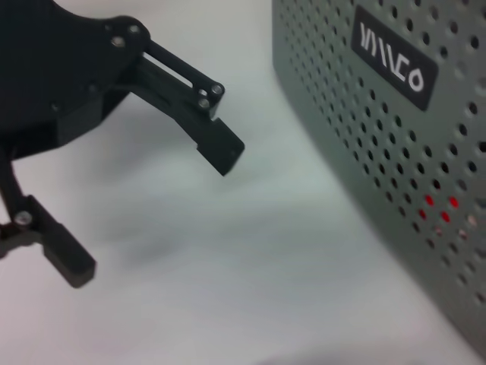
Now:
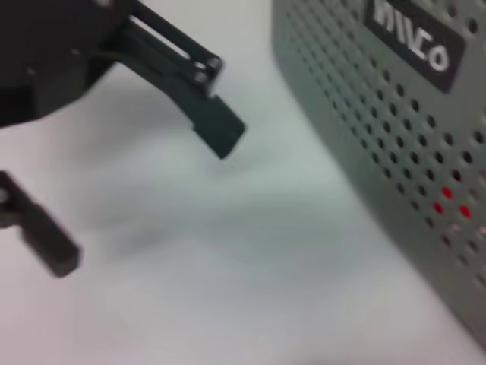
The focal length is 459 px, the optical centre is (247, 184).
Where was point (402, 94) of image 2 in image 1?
[386, 111]
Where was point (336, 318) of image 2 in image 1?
[332, 318]
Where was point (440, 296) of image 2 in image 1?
[429, 296]
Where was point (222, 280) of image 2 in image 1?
[227, 283]
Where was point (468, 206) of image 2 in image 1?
[447, 212]
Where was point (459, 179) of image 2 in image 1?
[438, 187]
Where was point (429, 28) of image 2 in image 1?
[407, 54]
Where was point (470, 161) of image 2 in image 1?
[447, 171]
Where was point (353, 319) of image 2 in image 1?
[348, 318]
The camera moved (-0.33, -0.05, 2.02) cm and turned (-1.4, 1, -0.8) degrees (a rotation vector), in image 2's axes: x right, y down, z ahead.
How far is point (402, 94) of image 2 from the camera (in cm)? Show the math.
Match in image 1: (386, 111)
Lens distortion: small
With the camera's turn undone = (386, 111) rotated by (1.4, -1, 0.8) degrees = (379, 102)
Parallax in x = 379 − 402 = -23 px
Pixels from centre = 379 − 247 = 132 px
Depth = (focal length × move right − pixels from centre × move ahead) ÷ parallax = (459 × (-0.33) − 132 × 2.02) ÷ (-23) = (-151.47 − 266.64) ÷ (-23) = -418.11 ÷ (-23) = 18.2 cm
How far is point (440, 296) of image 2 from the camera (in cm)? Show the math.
Match in image 1: (429, 296)
Lens distortion: small
With the camera's turn undone = (429, 296) rotated by (1.4, -1, 0.8) degrees = (417, 286)
Parallax in x = 417 − 440 = -23 px
Pixels from centre = 417 − 247 = 170 px
Depth = (focal length × move right − pixels from centre × move ahead) ÷ parallax = (459 × (-0.33) − 170 × 2.02) ÷ (-23) = (-151.47 − 343.4) ÷ (-23) = -494.87 ÷ (-23) = 21.5 cm
